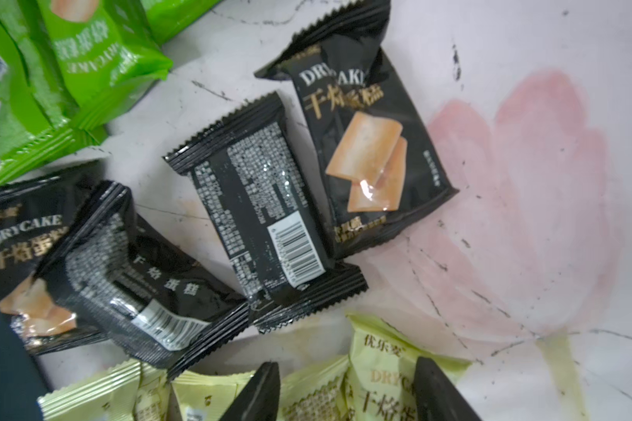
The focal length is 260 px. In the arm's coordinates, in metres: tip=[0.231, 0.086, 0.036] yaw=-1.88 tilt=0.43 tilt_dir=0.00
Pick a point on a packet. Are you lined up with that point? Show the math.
Packet: at (384, 180)
Spot straight below the gripper: (347, 365)
Error right in the picture ≈ 0.013 m
Error up in the picture ≈ 0.066 m
Picture right, in the arm's axes = (cos(yaw), sin(yaw)) = (cos(-1.88), sin(-1.88)) = (-0.304, -0.953)
Picture up, in the arm's axes = (-sin(yaw), cos(yaw)) = (0.953, -0.304)
Move = error right × picture right + error up × picture up = 0.013 × (-0.304, -0.953) + 0.066 × (0.953, -0.304) = (0.059, -0.032) m
Goal = tip + move = (0.231, 0.086) + (0.059, -0.032) = (0.290, 0.054) m
Length of the move = √(0.059² + (-0.032)²) = 0.067 m
Lined up (within 0.02 m)? 0.067 ≥ 0.02, so no
